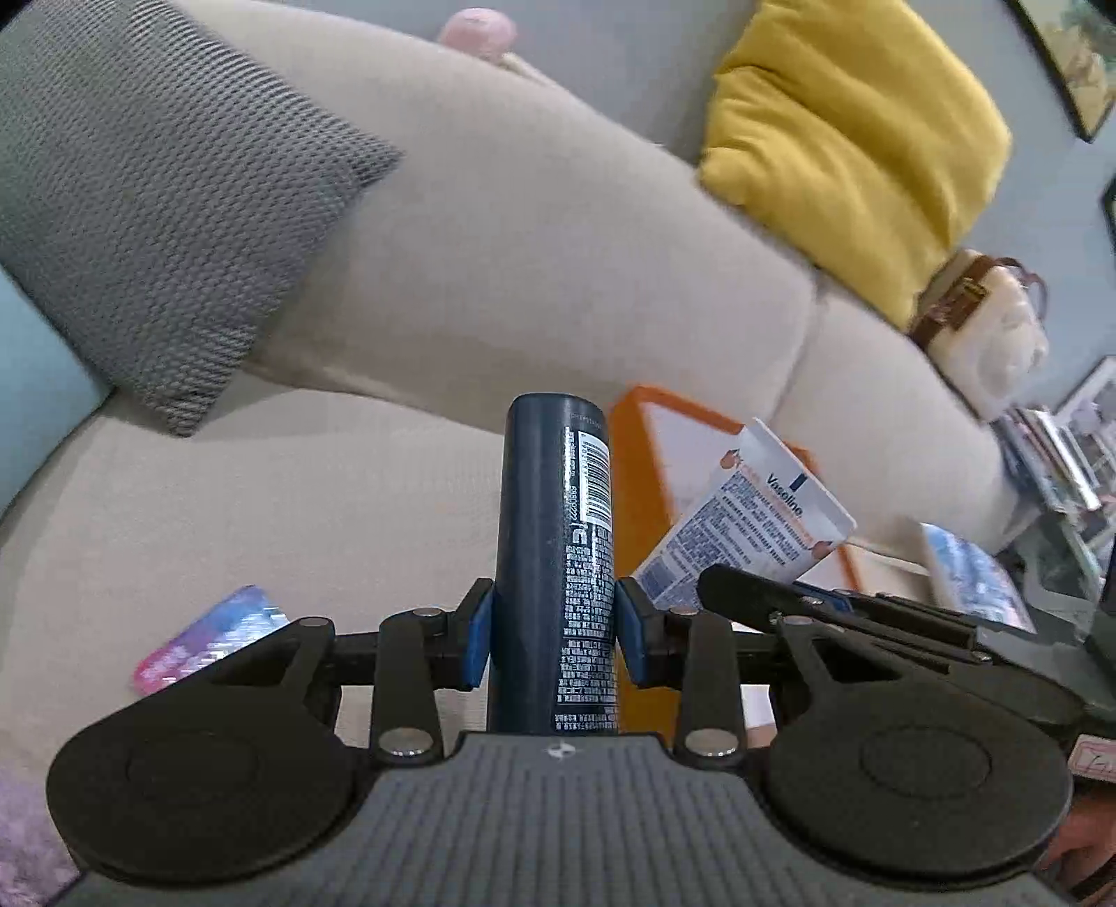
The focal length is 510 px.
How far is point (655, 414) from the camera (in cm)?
39.4
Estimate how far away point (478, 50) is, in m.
0.398
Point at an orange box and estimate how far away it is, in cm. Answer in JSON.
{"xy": [639, 475], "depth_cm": 32.7}
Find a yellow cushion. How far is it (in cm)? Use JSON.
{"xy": [850, 146], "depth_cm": 42.8}
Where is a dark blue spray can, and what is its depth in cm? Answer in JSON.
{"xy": [554, 529], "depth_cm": 13.9}
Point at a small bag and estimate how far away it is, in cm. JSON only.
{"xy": [984, 327], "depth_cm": 60.3}
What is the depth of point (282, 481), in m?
0.326
